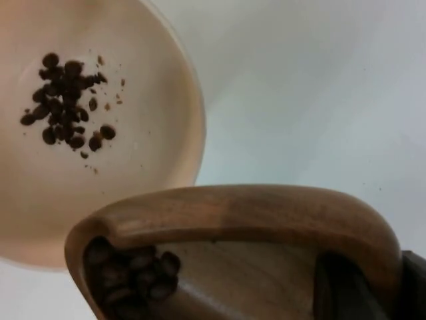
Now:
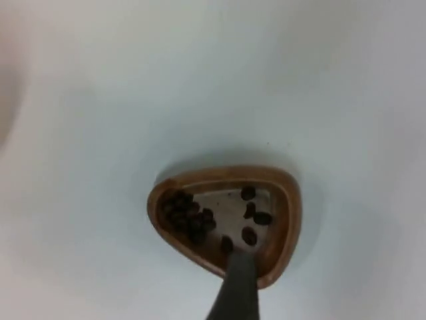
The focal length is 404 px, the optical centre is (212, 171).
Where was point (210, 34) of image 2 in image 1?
[355, 78]
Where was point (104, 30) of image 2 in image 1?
[267, 43]
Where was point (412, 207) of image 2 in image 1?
out of view
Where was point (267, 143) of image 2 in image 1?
[366, 183]
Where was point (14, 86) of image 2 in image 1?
[171, 63]
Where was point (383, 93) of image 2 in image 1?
out of view
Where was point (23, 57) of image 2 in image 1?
[188, 40]
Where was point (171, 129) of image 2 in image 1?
[292, 146]
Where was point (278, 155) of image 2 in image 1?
[371, 195]
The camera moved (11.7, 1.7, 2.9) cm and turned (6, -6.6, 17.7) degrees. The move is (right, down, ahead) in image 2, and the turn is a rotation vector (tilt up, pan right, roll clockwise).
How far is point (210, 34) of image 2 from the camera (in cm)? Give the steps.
Same point in image 1: (355, 78)
Lens distortion: small
Without the rotation = (355, 78) rotated by (-6, 6.6, -17.7) degrees = (375, 71)
Disparity in x = 375 − 210 = 165 px
Pixels from centre = 375 − 212 = 163 px
Depth = (focal length × move right − pixels from centre × move ahead) ÷ disparity = (404 × 11.7 − 163 × 2.9) ÷ 165 = (4726.8 − 472.7) ÷ 165 = 4254.1 ÷ 165 = 25.8 cm
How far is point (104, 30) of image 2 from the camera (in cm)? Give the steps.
Same point in image 1: (267, 43)
Lens distortion: small
Without the rotation = (267, 43) rotated by (-6, 6.6, -17.7) degrees = (277, 68)
Disparity in x = 277 − 104 = 173 px
Pixels from centre = 277 − 212 = 65 px
Depth = (focal length × move right − pixels from centre × move ahead) ÷ disparity = (404 × 11.7 − 65 × 2.9) ÷ 173 = (4726.8 − 188.5) ÷ 173 = 4538.3 ÷ 173 = 26.2 cm
